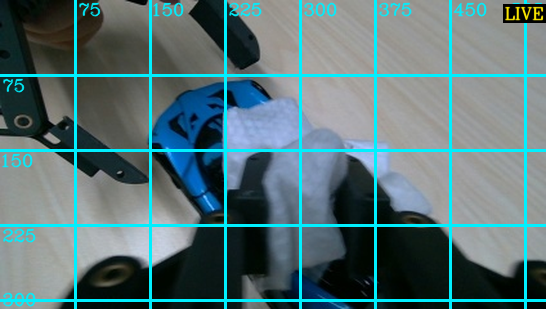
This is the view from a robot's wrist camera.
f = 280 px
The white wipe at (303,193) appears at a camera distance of 7cm.
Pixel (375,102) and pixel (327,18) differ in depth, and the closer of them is pixel (375,102).
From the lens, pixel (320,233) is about 8cm away.
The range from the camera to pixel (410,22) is 22cm.
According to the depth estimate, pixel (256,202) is 7cm from the camera.
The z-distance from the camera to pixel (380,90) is 18cm.
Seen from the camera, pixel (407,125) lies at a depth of 17cm.
